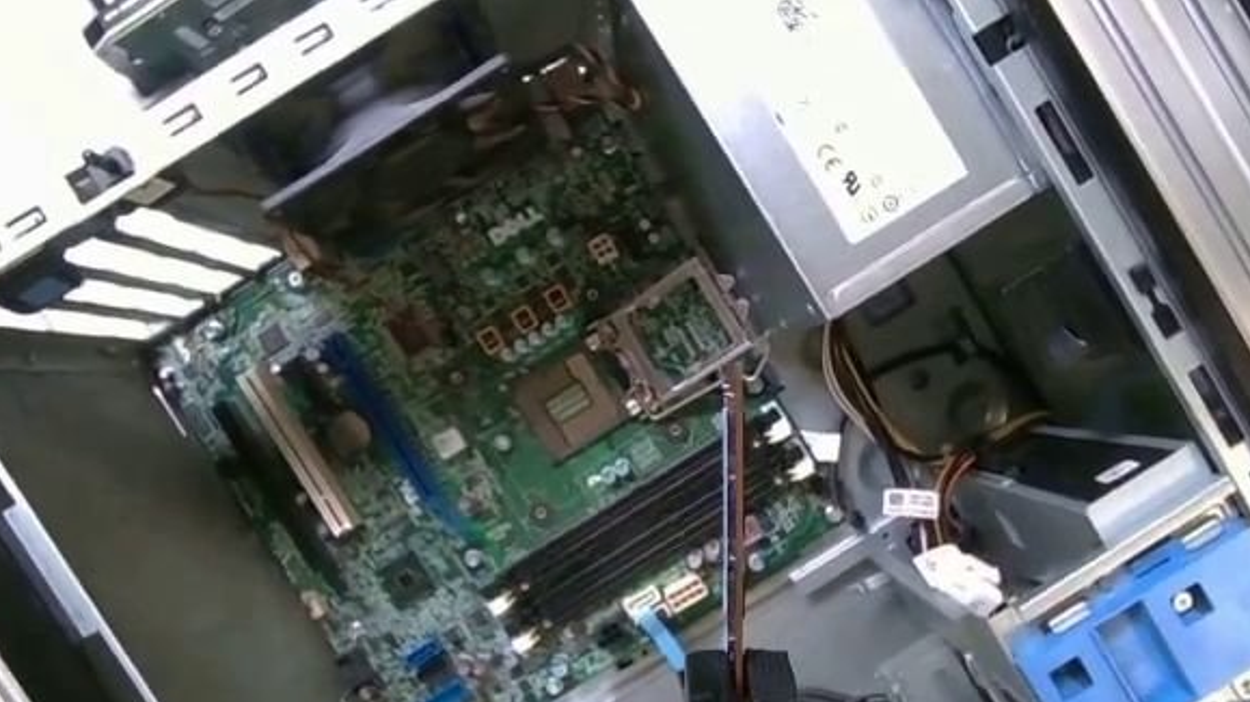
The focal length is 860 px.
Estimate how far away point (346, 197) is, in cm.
28.6
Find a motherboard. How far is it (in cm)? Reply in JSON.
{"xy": [458, 422], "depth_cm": 40.4}
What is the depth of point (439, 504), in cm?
40.4
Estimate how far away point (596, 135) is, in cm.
39.9
